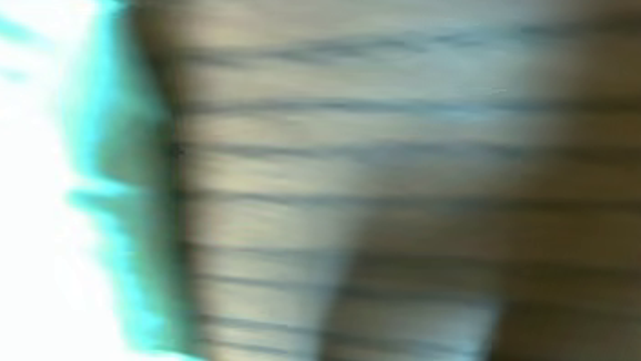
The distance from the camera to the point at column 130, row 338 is 112 mm.
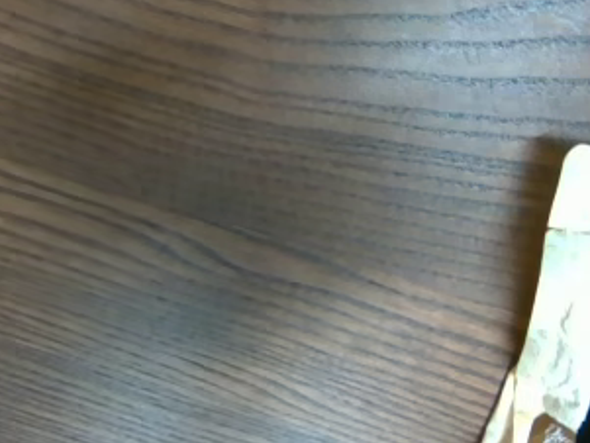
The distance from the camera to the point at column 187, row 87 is 220 mm.
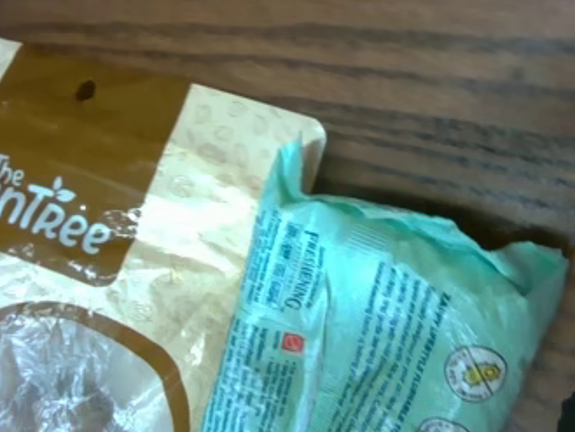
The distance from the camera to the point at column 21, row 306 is 169 mm.
